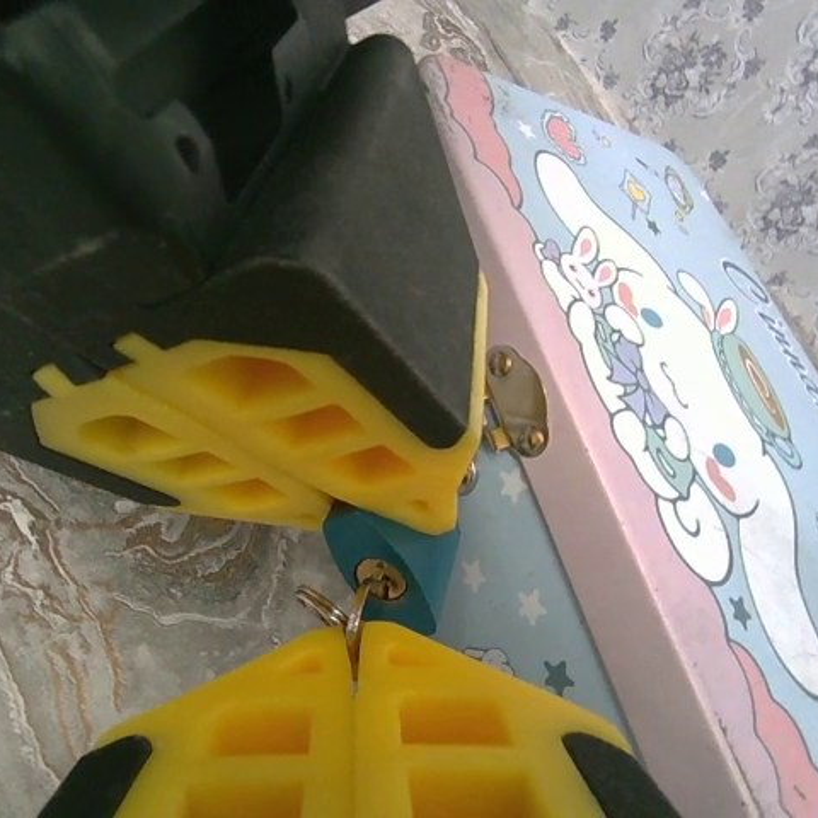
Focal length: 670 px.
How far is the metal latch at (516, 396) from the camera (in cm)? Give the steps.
Physical size ≈ 1.8 cm
Edges: (516, 351), (516, 450)
Apparent size = 450 − 351 = 99 px
Distance = focal length × physical size ÷ apparent size = 670 × 1.8 ÷ 99 = 12.2 cm
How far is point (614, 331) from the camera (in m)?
0.137
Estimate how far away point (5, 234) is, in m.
0.049
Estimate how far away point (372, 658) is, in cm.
8.0
